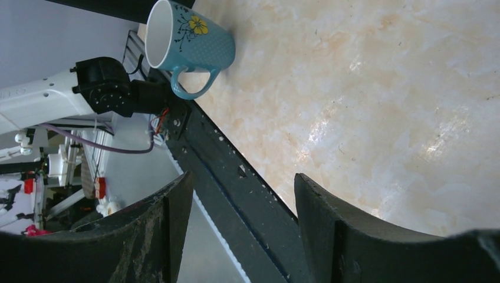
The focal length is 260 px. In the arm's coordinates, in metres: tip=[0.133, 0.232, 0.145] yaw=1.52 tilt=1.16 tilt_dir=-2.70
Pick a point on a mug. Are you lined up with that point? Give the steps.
Mug: at (190, 45)
Spot straight below the gripper: (349, 171)
Gap right in the picture ≈ -0.152 m
Gap up in the picture ≈ 0.148 m
Picture right, in the arm's axes = (cos(yaw), sin(yaw)) = (cos(1.52), sin(1.52)) = (0.051, 0.999)
Picture up, in the arm's axes = (-sin(yaw), cos(yaw)) = (-0.999, 0.051)
Move = gap right × picture right + gap up × picture up = -0.152 × (0.051, 0.999) + 0.148 × (-0.999, 0.051) = (-0.156, -0.144) m
Target = tip + move = (0.133, 0.232) + (-0.156, -0.144) = (-0.023, 0.088) m
Length of the move = √((-0.156)² + (-0.144)²) = 0.212 m
Lined up (within 0.02 m)? 0.212 ≥ 0.02, so no
